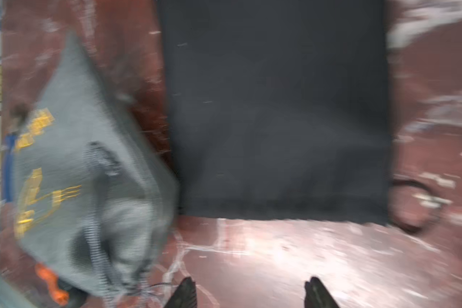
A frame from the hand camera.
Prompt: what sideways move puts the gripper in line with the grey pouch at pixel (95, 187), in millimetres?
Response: 138 mm to the left

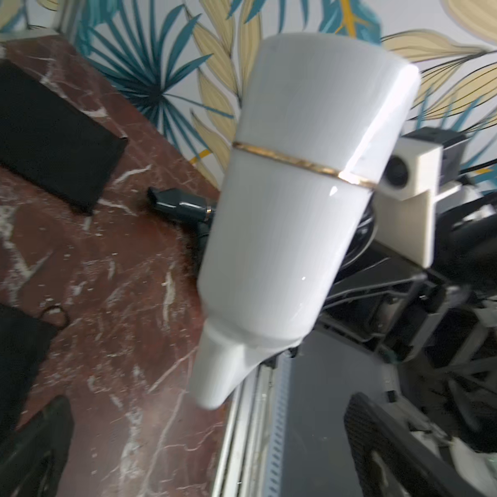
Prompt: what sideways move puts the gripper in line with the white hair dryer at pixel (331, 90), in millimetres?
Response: 39 mm to the right

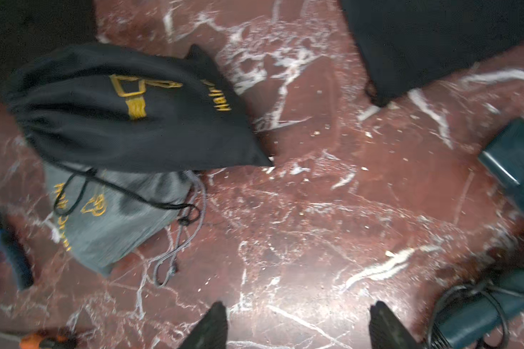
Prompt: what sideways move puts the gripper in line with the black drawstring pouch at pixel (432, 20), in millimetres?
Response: 159 mm to the right

